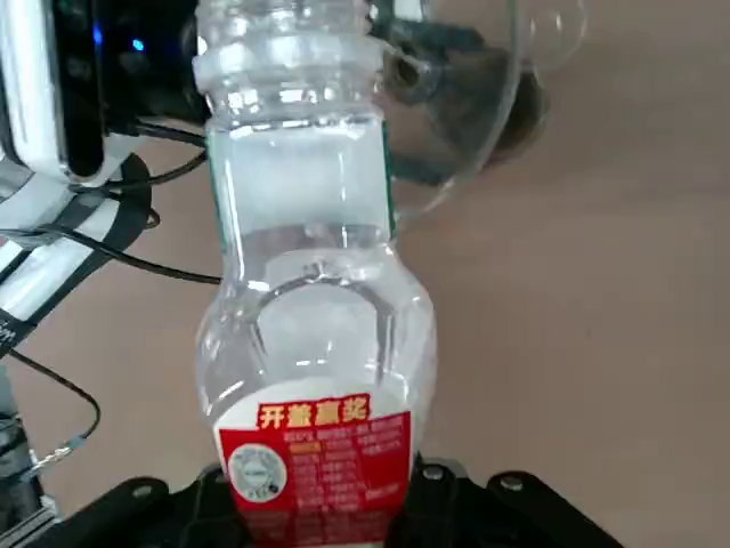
distance from camera to the drink at (309, 343): 0.09 m.
distance from camera to pixel (350, 73): 0.09 m.
distance from camera to pixel (331, 499): 0.09 m.
distance from camera to pixel (542, 475): 0.54 m.
distance from camera to pixel (173, 499): 0.11 m.
distance from camera to pixel (480, 393): 0.55 m.
farther item, pixel (589, 93) vs pixel (98, 126): Pixel (589, 93).
